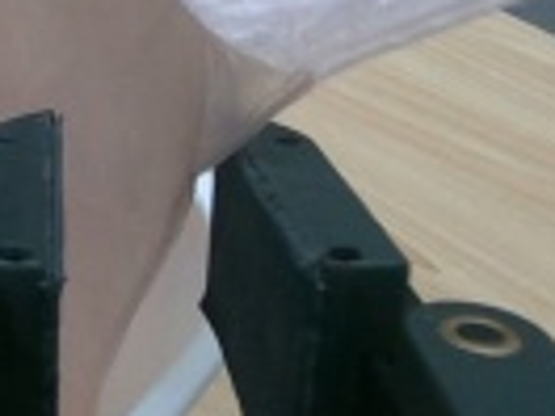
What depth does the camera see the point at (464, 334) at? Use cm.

The depth is 7.4 centimetres.

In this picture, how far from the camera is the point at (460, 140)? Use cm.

Looks like 44.1 centimetres.

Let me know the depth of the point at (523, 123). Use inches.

Close to 18.1 inches.

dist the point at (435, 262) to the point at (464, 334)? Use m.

It comes to 0.317 metres.

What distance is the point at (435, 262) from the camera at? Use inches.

15.3 inches or so.

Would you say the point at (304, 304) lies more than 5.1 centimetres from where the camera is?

Yes

